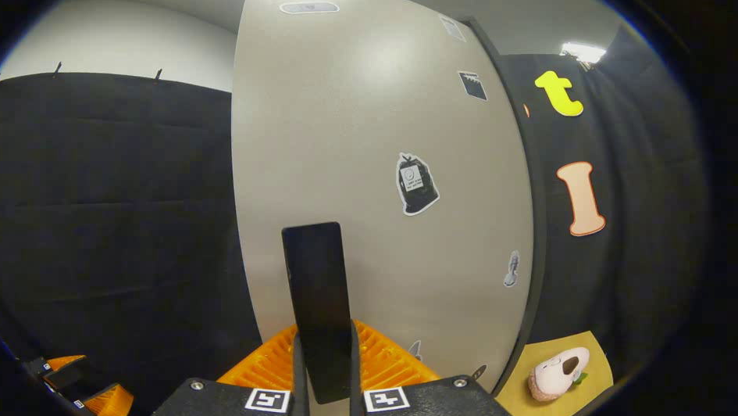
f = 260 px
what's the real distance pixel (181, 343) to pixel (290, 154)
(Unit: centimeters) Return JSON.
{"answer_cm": 77.4}
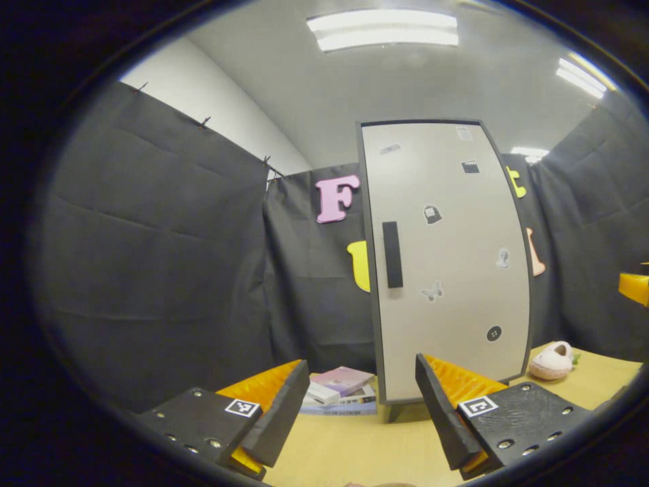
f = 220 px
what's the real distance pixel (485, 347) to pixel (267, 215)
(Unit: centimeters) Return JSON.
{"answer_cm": 133.7}
